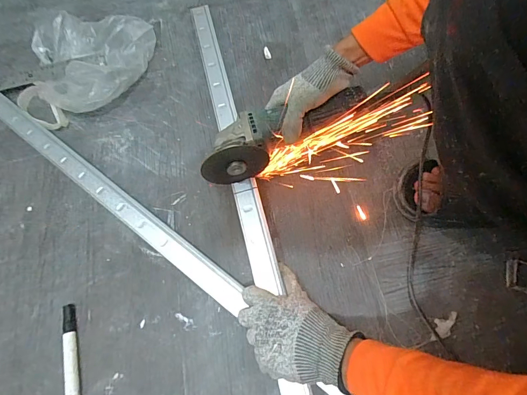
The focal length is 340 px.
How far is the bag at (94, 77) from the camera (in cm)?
69.2
